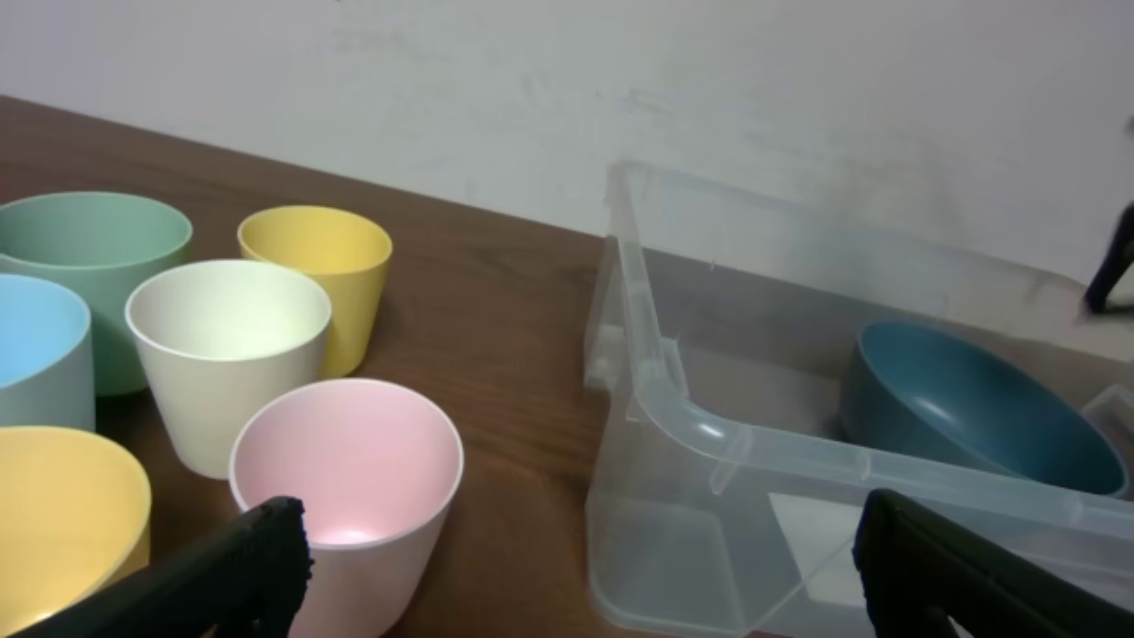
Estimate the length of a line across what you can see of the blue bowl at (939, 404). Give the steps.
Real size: about 15.8 cm
Opposite edges: (845, 376), (1096, 429)
Size in pixels = sqrt((1096 - 845)^2 + (429 - 376)^2) = 257 px
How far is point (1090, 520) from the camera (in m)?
0.190
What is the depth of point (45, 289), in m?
0.229
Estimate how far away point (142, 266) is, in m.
0.257
